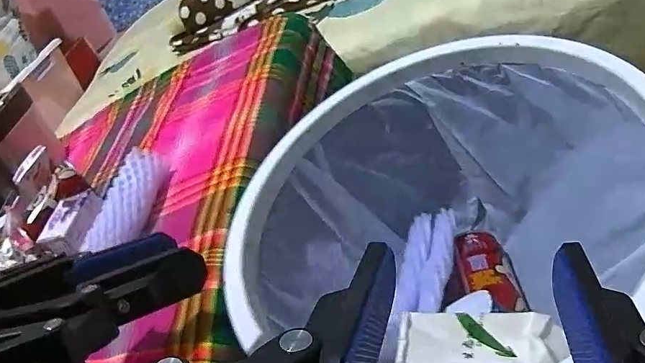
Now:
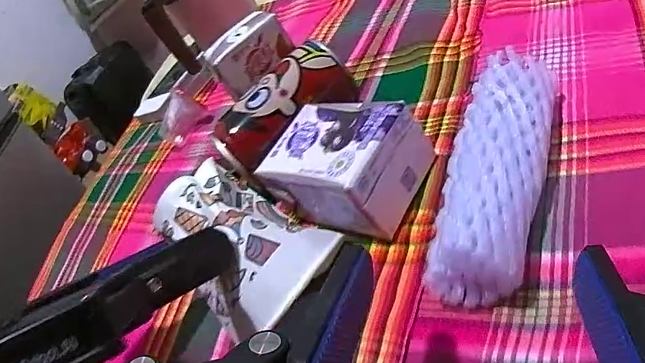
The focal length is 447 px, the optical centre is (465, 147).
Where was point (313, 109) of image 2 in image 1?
[61, 202]
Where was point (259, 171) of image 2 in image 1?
[37, 241]
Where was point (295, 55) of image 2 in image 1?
[55, 172]
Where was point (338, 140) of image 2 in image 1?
[66, 216]
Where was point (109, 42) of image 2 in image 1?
out of view
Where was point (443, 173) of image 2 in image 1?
hidden
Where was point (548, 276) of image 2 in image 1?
hidden
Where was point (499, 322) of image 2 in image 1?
hidden
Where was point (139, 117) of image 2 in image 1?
out of view
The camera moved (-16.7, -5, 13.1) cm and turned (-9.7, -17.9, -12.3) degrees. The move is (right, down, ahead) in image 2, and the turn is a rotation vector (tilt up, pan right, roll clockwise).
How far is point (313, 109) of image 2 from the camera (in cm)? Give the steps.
Same point in image 1: (61, 202)
Lens distortion: too large to triangulate
Depth ≈ 22.1 cm
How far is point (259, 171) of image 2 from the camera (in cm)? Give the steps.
Same point in image 1: (37, 241)
Lens distortion: too large to triangulate
Depth ≈ 20.1 cm
